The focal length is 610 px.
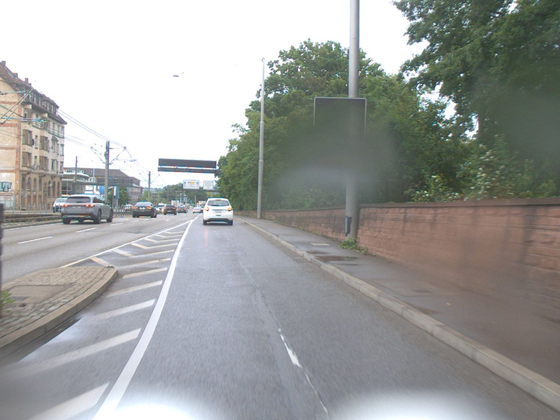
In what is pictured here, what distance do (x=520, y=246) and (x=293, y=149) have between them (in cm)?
5058

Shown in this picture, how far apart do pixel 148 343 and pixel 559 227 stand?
5.02 m

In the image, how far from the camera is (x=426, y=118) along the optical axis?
1058 inches

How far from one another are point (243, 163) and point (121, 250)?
42171 mm

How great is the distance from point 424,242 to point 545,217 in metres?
4.28

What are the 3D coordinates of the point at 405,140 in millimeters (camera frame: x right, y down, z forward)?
(4800, -2537, 23381)

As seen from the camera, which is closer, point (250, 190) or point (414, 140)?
point (414, 140)

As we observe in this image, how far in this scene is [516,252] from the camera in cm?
846

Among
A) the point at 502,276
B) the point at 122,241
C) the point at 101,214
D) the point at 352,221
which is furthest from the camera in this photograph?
the point at 101,214

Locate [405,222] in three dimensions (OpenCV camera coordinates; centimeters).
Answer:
(276, 26, 1343)

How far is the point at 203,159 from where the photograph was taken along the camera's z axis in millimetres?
79633

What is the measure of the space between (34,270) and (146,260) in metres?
2.81

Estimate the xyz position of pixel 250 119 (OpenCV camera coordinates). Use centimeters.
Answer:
(-335, -966, 6827)

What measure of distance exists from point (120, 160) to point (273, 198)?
92.8 ft

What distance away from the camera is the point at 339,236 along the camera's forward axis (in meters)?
19.8

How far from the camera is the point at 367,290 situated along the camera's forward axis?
33.0ft

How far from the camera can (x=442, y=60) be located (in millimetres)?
20403

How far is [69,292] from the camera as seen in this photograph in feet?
30.2

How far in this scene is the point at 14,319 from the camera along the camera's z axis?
7016 mm

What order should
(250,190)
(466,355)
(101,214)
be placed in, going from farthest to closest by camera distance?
(250,190)
(101,214)
(466,355)

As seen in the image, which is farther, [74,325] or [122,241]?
[122,241]

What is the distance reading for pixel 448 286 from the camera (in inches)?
426

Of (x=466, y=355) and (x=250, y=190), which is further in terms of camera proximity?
(x=250, y=190)
